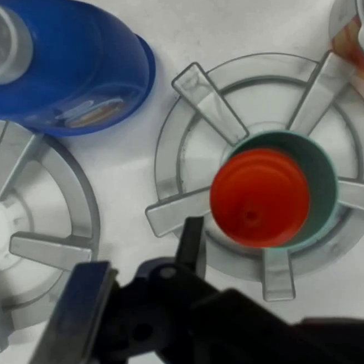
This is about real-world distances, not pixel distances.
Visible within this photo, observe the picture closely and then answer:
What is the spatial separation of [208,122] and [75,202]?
0.304 ft

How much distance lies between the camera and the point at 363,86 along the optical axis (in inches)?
8.60

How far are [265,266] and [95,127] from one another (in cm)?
11.9

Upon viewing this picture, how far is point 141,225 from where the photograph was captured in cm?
25.3

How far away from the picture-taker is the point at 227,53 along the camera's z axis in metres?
0.233

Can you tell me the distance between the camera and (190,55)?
0.237 m

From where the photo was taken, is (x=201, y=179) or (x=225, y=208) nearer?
(x=225, y=208)

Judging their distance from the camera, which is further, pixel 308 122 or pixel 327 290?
pixel 327 290

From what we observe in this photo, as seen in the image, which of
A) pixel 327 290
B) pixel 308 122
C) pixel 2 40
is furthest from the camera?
pixel 327 290

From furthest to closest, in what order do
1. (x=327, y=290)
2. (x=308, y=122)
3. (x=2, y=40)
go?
(x=327, y=290)
(x=308, y=122)
(x=2, y=40)

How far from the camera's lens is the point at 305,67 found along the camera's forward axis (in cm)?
21.8

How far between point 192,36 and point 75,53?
0.315 ft

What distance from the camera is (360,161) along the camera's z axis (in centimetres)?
21.9

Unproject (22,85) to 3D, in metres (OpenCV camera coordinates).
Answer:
(-0.055, -0.034, 0.153)

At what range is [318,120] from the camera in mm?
210

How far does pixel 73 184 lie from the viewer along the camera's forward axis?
247 millimetres

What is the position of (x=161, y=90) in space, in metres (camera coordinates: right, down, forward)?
(-0.011, -0.054, 0.241)

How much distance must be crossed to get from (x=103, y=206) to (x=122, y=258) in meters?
0.034

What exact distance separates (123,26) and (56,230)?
0.414ft

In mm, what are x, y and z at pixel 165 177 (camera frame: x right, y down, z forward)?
(-9, -3, 238)

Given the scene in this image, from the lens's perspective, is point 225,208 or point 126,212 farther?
point 126,212

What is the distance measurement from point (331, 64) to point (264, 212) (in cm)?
10.5

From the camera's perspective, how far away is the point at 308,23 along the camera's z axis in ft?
0.736
